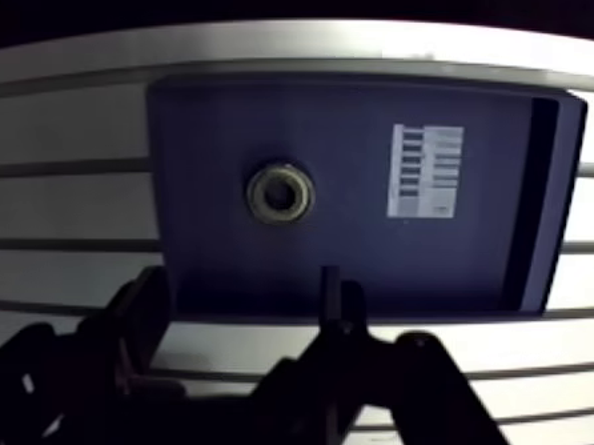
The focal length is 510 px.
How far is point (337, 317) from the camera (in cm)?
13.7
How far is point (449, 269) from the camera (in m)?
0.285
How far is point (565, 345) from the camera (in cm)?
32.1
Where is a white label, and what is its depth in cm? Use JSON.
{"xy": [428, 148], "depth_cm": 25.4}
